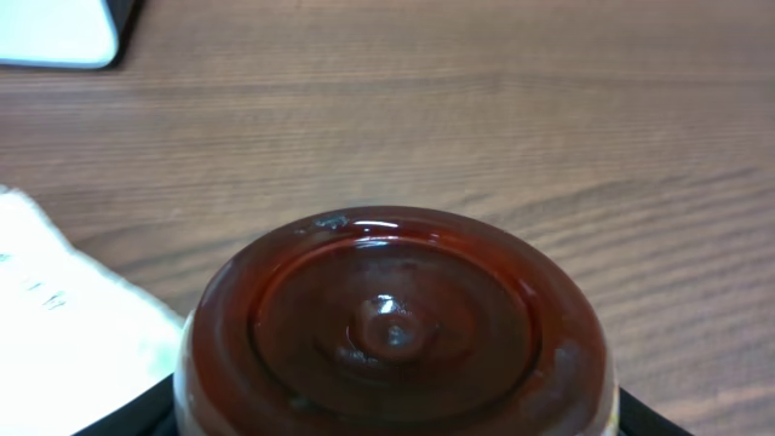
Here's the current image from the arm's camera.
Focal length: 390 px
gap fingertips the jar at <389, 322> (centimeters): 1.7
